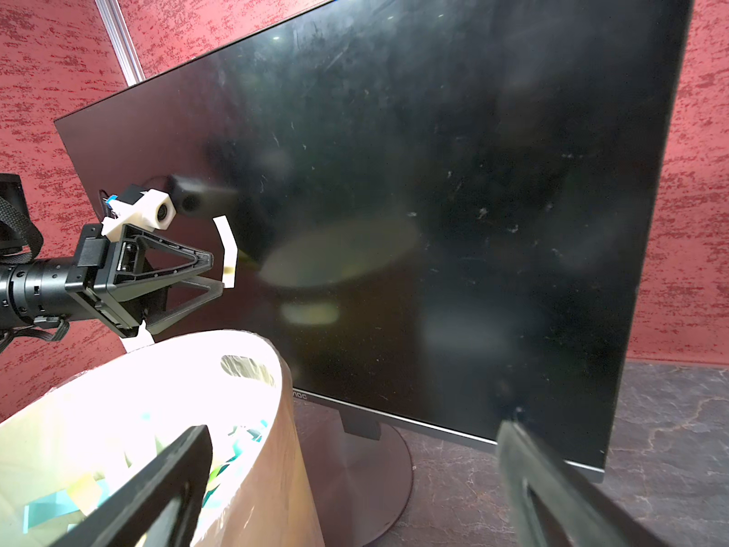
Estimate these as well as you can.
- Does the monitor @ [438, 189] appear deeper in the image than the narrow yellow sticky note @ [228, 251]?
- No
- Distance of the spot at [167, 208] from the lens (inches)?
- 13.5 inches
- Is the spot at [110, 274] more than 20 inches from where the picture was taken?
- No
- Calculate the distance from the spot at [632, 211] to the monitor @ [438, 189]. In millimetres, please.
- 114 millimetres
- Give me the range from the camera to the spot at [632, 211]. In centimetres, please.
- 19.1 centimetres
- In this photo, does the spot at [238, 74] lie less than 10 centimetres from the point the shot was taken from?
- No
